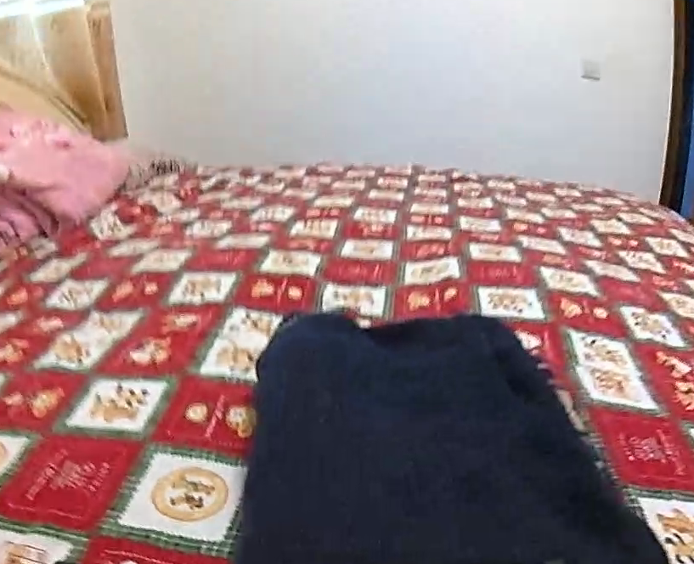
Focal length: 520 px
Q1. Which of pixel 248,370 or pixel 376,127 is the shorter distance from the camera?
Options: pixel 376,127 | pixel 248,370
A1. pixel 248,370

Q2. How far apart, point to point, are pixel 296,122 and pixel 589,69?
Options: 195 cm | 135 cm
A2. 135 cm

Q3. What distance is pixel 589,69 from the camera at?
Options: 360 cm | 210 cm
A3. 210 cm

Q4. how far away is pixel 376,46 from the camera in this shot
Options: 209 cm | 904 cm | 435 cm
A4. 209 cm

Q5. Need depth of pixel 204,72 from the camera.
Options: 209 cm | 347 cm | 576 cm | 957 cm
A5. 209 cm

